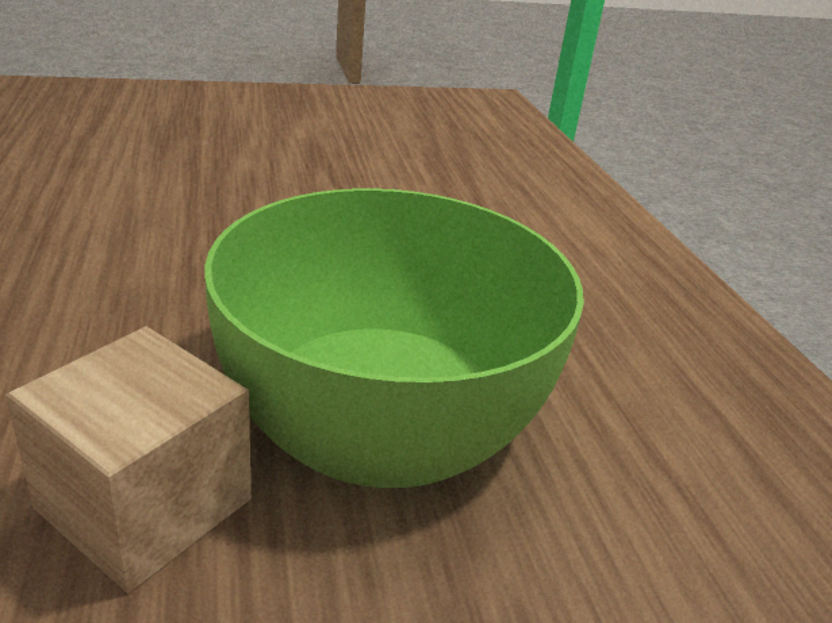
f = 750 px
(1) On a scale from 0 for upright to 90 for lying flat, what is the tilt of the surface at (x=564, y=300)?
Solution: Roughly 3°
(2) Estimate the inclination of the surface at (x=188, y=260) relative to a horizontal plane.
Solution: Roughly 0°
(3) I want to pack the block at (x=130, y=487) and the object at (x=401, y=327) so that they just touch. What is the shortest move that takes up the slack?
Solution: Roughly 0.2 inches
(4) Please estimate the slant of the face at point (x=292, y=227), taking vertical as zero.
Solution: Roughly 3°
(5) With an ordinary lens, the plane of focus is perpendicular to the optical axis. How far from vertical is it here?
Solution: Roughly 33°
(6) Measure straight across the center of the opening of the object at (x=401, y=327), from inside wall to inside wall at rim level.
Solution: Roughly 5.2 inches
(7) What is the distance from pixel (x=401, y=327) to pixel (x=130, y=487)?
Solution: Roughly 6.5 inches
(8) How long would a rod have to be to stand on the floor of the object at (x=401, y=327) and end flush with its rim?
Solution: Roughly 2.4 inches
